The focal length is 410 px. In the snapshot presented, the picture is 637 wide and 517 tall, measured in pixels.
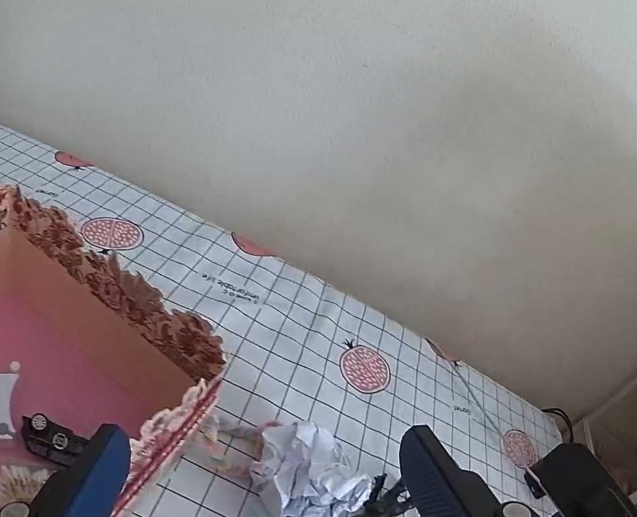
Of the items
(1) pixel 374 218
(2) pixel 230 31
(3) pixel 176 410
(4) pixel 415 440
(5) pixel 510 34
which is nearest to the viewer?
(4) pixel 415 440

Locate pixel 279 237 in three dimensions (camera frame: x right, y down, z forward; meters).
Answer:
(-0.055, -0.030, 0.580)

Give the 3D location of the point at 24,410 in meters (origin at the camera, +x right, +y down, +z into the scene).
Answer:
(-0.217, 0.108, 0.230)

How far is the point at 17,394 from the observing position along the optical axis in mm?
236

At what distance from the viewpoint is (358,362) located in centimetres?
44.5

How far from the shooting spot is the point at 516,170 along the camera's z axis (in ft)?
1.54

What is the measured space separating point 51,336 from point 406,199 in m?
0.43

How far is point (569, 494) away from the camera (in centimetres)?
9.1

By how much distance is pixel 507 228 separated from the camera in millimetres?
509

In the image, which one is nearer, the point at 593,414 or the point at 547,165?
the point at 547,165

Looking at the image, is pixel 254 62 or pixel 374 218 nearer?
pixel 254 62

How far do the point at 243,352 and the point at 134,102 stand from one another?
390mm

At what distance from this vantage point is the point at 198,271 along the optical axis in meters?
0.44

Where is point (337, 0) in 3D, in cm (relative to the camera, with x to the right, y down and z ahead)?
(3.3, -30.5, 41.2)

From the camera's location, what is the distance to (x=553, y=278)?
523 millimetres

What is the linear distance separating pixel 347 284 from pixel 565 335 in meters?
0.36

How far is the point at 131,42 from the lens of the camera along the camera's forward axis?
0.47 m

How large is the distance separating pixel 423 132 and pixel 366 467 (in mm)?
380

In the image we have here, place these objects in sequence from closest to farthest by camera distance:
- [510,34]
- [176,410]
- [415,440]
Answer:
[415,440] < [176,410] < [510,34]

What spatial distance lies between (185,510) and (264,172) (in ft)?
1.37

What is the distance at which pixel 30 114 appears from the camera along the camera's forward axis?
20.97 inches

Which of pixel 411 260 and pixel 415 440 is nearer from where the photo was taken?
pixel 415 440

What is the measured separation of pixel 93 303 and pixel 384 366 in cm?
32.8
